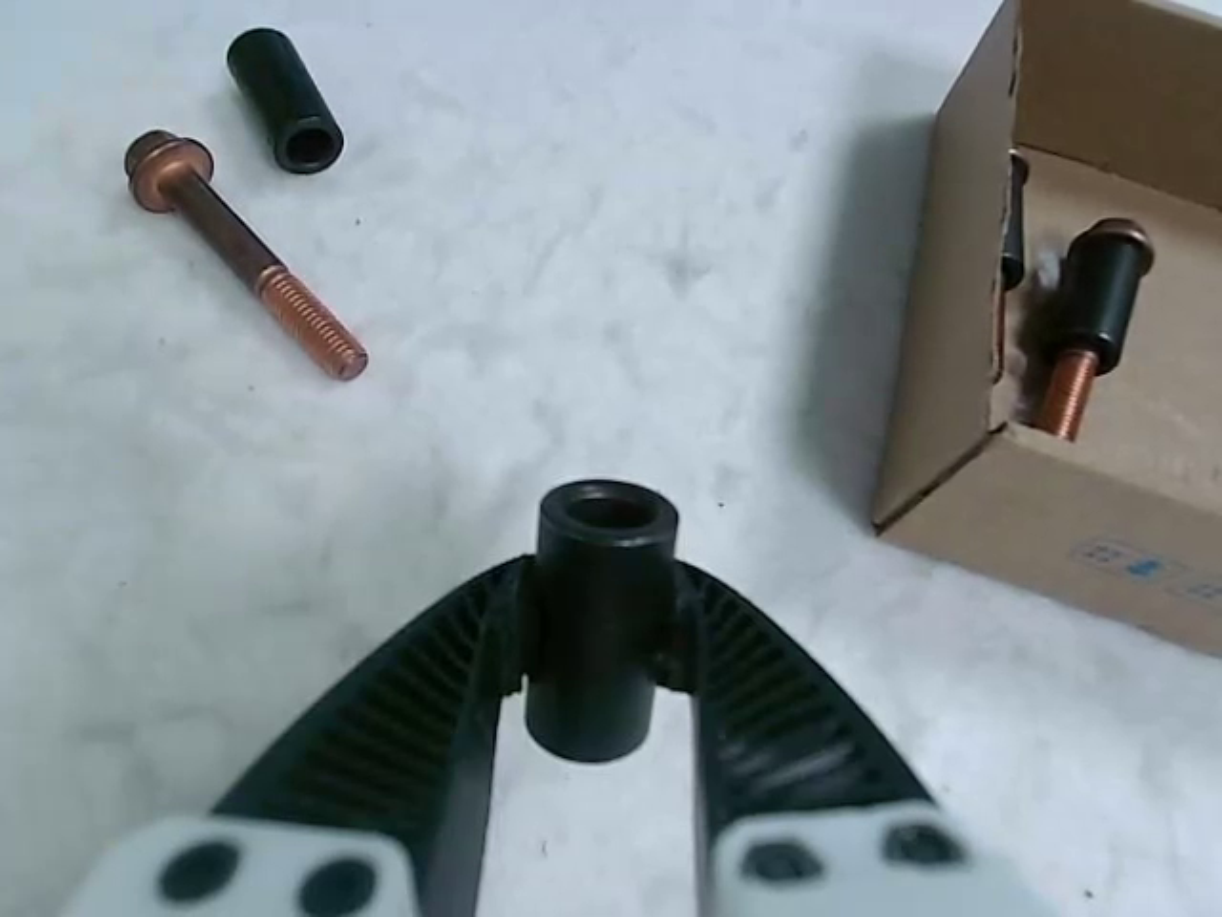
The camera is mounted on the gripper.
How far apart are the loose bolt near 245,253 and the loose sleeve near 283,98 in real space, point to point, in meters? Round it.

0.04 m

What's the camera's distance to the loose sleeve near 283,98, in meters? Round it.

0.21 m

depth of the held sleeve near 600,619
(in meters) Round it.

0.12 m

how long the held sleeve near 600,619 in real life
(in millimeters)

42 mm

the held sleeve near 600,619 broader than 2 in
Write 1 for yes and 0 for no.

0

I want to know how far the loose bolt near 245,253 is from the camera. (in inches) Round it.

8 in

